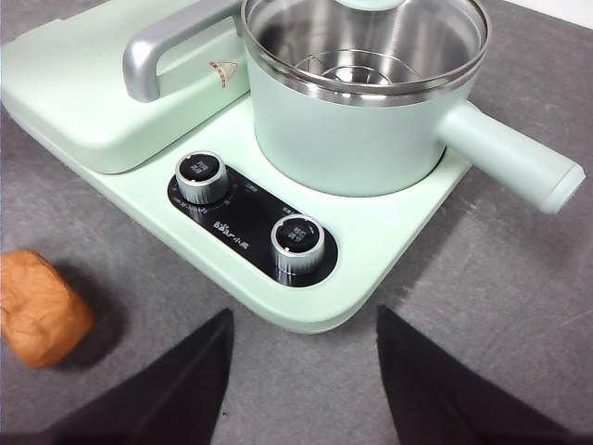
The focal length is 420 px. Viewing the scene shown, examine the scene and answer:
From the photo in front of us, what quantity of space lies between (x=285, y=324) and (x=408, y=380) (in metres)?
0.160

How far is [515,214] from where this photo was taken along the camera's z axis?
1.181ft

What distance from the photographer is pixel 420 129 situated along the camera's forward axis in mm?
254

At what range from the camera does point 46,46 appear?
13.26 inches

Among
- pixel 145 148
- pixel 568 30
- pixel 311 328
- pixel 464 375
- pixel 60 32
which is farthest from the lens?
pixel 568 30

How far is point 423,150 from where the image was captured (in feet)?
0.898

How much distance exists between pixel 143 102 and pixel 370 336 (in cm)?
23.0

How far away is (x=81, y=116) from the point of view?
0.290 metres

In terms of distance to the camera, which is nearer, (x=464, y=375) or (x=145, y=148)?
(x=464, y=375)

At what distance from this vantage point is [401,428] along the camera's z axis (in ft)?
0.334

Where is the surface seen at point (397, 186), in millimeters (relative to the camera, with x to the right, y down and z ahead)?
(66, -24, 295)

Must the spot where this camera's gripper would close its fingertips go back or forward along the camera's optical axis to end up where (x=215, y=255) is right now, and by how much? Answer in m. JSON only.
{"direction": "forward", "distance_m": 0.141}

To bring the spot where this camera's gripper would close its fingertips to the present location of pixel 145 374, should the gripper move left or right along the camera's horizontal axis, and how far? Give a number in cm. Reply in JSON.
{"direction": "left", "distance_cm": 3.3}

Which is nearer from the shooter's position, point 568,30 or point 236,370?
point 236,370

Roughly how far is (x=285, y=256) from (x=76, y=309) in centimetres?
13.5

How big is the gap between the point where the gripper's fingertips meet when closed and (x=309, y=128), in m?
0.160

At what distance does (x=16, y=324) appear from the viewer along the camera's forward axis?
9.59 inches

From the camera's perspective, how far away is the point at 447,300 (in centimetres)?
31.0

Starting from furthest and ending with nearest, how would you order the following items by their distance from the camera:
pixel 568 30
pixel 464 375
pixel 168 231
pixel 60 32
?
pixel 568 30 > pixel 60 32 > pixel 168 231 > pixel 464 375

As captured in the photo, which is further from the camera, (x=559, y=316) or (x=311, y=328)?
(x=559, y=316)

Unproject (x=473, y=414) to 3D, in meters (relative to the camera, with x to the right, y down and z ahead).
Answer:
(0.028, 0.032, 0.070)

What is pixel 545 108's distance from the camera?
448 mm

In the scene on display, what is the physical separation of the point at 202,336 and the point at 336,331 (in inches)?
8.04

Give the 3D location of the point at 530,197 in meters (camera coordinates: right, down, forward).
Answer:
(0.128, -0.013, 0.237)

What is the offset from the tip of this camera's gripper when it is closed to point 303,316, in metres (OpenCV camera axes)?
(-0.001, 0.026, 0.119)

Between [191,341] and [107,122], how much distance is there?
9.29 inches

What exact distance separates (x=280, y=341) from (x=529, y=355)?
0.559ft
